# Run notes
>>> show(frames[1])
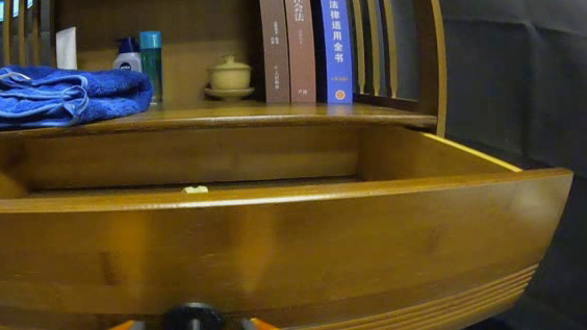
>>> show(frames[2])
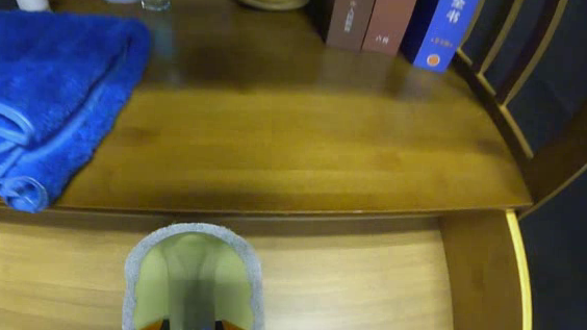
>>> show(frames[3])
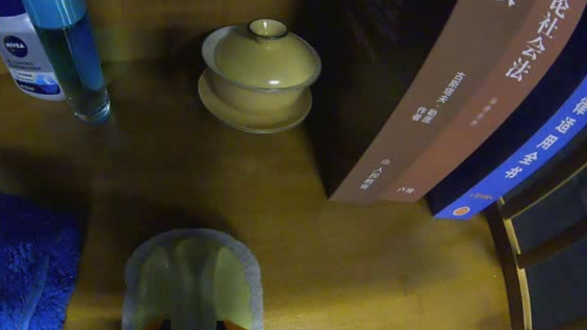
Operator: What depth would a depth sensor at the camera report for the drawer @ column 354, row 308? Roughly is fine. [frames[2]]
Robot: 0.27 metres
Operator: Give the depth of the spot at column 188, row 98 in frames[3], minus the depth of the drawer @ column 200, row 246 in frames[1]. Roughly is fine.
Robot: 0.13 metres
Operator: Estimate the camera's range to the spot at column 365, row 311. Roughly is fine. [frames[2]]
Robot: 0.27 metres
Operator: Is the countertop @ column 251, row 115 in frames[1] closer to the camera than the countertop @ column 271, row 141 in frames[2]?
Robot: nope
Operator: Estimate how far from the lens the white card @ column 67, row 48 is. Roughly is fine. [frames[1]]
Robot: 0.45 metres
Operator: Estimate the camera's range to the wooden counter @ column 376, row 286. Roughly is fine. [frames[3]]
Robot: 0.21 metres
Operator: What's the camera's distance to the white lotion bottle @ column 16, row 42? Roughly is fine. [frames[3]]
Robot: 0.16 metres
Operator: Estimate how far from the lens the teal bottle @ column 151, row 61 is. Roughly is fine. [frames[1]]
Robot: 0.50 metres
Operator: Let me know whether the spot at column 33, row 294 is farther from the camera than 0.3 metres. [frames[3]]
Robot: nope
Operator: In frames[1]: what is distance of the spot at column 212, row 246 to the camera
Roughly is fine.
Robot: 0.13 metres
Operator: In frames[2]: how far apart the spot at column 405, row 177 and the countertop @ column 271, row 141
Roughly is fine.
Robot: 0.10 metres
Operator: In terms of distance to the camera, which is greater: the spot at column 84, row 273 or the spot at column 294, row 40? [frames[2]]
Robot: the spot at column 294, row 40
